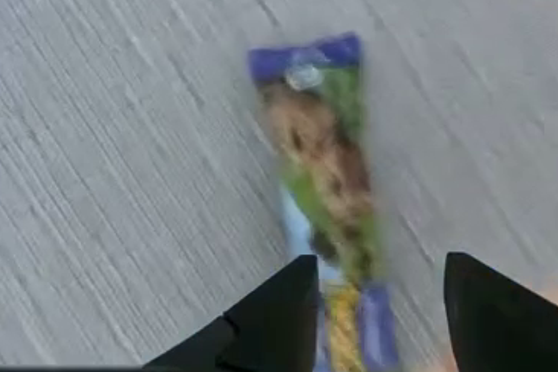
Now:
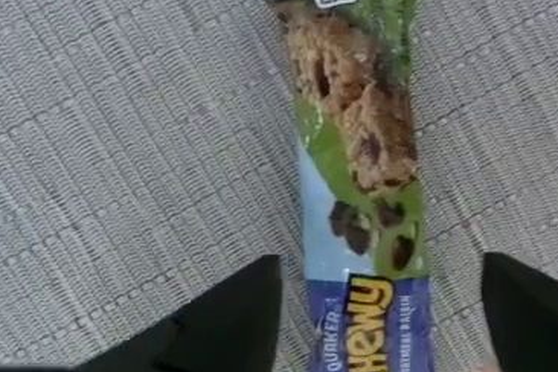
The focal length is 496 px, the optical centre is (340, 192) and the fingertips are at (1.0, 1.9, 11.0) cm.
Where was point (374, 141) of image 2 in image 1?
[339, 183]
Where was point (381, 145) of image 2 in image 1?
[345, 186]
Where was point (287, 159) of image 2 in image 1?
[275, 201]
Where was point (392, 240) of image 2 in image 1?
[359, 257]
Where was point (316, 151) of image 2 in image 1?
[295, 192]
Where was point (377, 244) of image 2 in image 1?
[347, 261]
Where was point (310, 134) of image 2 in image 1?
[290, 180]
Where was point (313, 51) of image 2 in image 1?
[289, 119]
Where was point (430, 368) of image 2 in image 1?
[398, 359]
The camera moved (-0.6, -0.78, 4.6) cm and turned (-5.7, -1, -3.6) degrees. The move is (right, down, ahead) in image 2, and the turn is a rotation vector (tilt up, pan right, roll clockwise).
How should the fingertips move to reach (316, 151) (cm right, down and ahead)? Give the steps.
Same point in image 1: (295, 192)
Lens distortion: small
With the camera's turn undone = (295, 192) rotated by (5.7, 1, 3.6) degrees = (305, 140)
Disparity in x = 305 - 316 = -11 px
Pixels from centre = 305 - 340 = -35 px
Depth = (focal length * move right - pixels from centre * move ahead) / disparity = (496 * (-0.6) - (-35) * 4.6) / (-11) = (-297.6 - (-161)) / (-11) = -136.6 / (-11) = 12.4 cm
Right of the camera = (x - centre x) * depth / focal length = (316 - 340) * 12.4 / 496 = -0.6 cm
Down from the camera = (y - centre y) * depth / focal length = (151 - 192) * 12.4 / 496 = -1.0 cm
From the fingertips = (right, down, depth) - fingertips = (-0.6, -1.0, 12.4) - (1.0, 1.9, 11.0) = (-1.6, -2.9, 1.4) cm
Between the fingers? no
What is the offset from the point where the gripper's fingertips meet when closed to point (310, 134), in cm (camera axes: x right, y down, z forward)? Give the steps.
Same point in image 1: (290, 180)
Lens distortion: small
With the camera's turn undone = (290, 180) rotated by (5.7, 1, 3.6) degrees = (301, 128)
Disparity in x = 301 - 310 = -9 px, too small to triangulate
Depth ≈ 13.1 cm
Right of the camera = (x - centre x) * depth / focal length = (310 - 340) * 13.1 / 496 = -0.8 cm
Down from the camera = (y - centre y) * depth / focal length = (134 - 192) * 13.1 / 496 = -1.5 cm
From the fingertips = (right, down, depth) - fingertips = (-0.8, -1.5, 13.1) - (1.0, 1.9, 11.0) = (-1.8, -3.4, 2.1) cm
Between the fingers? no
